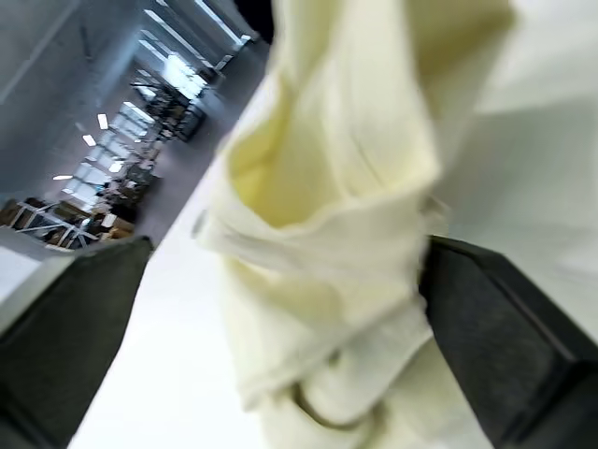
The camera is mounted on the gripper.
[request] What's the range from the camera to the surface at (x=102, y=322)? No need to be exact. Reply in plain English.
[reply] The camera depth at the surface at (x=102, y=322) is 7 centimetres.
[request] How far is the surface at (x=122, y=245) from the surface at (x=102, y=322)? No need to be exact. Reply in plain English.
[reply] The estimated distance from the surface at (x=102, y=322) to the surface at (x=122, y=245) is 2 centimetres.
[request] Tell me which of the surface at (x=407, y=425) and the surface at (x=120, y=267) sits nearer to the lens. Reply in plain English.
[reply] In the depth comparison of the surface at (x=407, y=425) and the surface at (x=120, y=267), the closer one is the surface at (x=120, y=267).
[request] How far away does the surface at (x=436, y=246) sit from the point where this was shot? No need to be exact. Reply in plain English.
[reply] From the lens, the surface at (x=436, y=246) is about 7 centimetres away.
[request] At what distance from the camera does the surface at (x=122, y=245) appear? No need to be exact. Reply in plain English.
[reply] The surface at (x=122, y=245) is at a depth of 8 centimetres.
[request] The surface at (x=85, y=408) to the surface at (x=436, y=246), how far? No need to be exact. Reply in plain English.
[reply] The distance from the surface at (x=85, y=408) to the surface at (x=436, y=246) is 10 centimetres.
